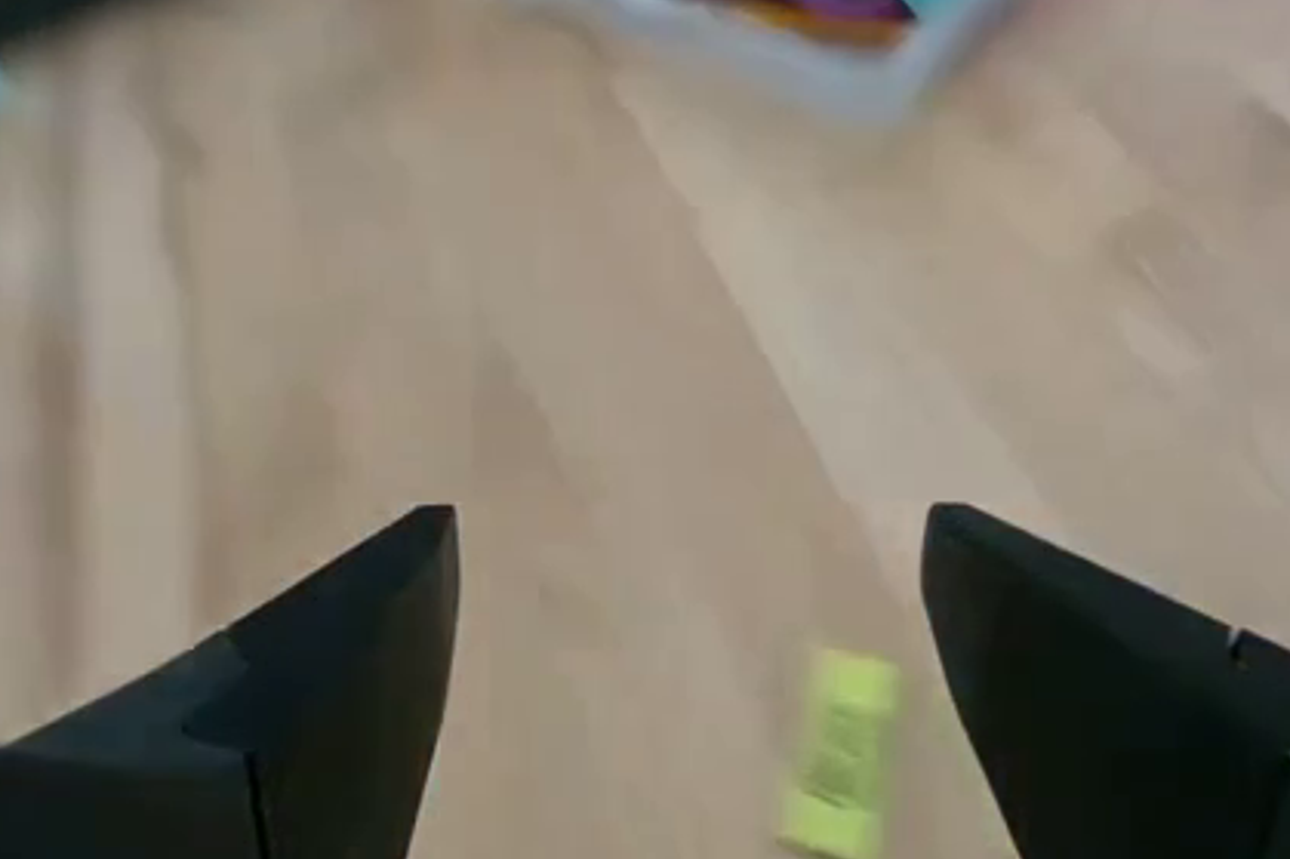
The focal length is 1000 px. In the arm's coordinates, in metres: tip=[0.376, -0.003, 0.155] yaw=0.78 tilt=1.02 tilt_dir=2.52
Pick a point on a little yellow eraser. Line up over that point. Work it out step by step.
Little yellow eraser: pixel (829, 817)
Spot straight below the gripper: (813, 838)
Offset right in the image ≈ 0.004 m
Offset up in the image ≈ 0.004 m
Image right, in the arm's axes = (cos(yaw), sin(yaw)) = (cos(0.78), sin(0.78)) = (0.711, 0.703)
Image up, in the arm's axes = (-sin(yaw), cos(yaw)) = (-0.703, 0.711)
Move = offset right × image right + offset up × image up = 0.004 × (0.711, 0.703) + 0.004 × (-0.703, 0.711) = (0.000, 0.006) m
Goal = tip + move = (0.376, -0.003) + (0.000, 0.006) = (0.376, 0.003) m
Distance to move = √(0.000² + 0.006²) = 0.006 m
Already lined up (within 0.02 m)? 0.006 < 0.02, so yes
